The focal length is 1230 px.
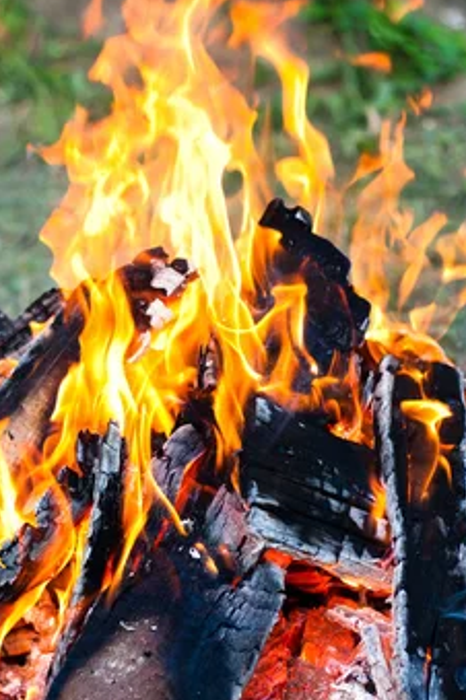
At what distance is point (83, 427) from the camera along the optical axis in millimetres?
3159

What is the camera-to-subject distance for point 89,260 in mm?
3837

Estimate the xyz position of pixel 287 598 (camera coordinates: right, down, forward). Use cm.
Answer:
(14, 64, 312)

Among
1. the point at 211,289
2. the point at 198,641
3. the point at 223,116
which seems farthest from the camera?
the point at 223,116

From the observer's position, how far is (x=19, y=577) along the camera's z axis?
2861mm

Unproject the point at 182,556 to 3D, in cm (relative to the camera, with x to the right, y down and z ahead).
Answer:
(-12, 49, 287)

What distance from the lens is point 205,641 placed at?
107 inches

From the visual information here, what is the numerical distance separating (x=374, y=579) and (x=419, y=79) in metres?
4.75

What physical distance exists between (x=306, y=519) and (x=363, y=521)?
0.15 m

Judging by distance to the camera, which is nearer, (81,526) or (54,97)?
(81,526)

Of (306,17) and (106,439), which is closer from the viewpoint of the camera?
(106,439)

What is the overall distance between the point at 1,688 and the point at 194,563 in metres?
0.65

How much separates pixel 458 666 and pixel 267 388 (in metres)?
0.82

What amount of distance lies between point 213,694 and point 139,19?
5723mm

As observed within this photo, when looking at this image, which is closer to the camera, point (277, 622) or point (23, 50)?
point (277, 622)

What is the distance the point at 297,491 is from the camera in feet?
9.36

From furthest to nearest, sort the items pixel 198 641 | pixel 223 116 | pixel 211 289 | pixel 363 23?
pixel 363 23 → pixel 223 116 → pixel 211 289 → pixel 198 641

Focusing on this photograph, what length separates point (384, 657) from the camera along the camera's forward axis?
2775 mm

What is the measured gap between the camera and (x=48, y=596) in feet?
10.6

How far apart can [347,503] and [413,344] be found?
678 mm

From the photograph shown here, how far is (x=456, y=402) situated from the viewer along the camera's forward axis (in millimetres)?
3172

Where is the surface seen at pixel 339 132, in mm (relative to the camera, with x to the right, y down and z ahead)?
(590, -1211, 6968)

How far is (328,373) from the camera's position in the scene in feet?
10.5
